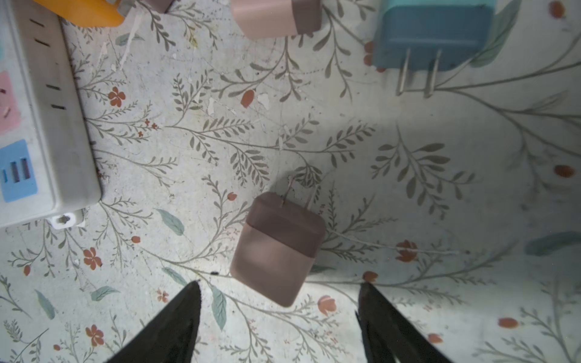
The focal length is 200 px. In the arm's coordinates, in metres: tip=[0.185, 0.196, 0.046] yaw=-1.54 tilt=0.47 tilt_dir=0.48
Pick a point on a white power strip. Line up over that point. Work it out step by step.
White power strip: at (49, 183)
Spot straight below the gripper: (287, 281)
Offset right in the image ≈ -0.155 m
Offset up in the image ≈ 0.044 m
Image right, in the arm's axes = (cos(yaw), sin(yaw)) = (cos(-1.54), sin(-1.54)) = (0.031, -1.000)
Image up, in the arm's axes = (-sin(yaw), cos(yaw)) = (1.000, 0.031)
Move = offset right × image right + offset up × image up = -0.155 × (0.031, -1.000) + 0.044 × (1.000, 0.031) = (0.039, 0.156) m
Goal = tip + move = (0.185, 0.196) + (0.039, 0.156) = (0.224, 0.352) m
Length of the move = √(0.039² + 0.156²) = 0.161 m
Lined up before the move (within 0.02 m)? 0.161 ≥ 0.02, so no
